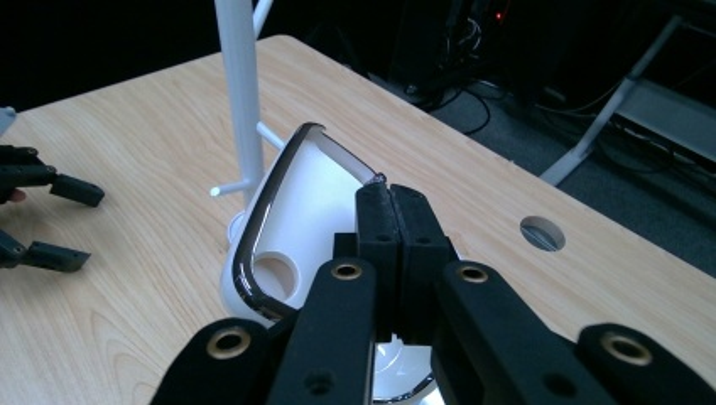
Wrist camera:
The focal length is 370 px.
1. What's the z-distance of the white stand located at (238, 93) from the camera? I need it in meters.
Roughly 0.236 m.
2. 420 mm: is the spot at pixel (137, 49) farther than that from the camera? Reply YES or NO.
YES.
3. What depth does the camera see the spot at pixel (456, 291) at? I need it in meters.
Roughly 0.067 m.
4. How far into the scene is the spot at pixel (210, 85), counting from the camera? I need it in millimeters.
Roughly 527 mm.
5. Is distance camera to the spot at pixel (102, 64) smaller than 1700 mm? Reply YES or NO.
YES.
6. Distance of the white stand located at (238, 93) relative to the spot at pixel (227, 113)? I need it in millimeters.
Roughly 271 mm.
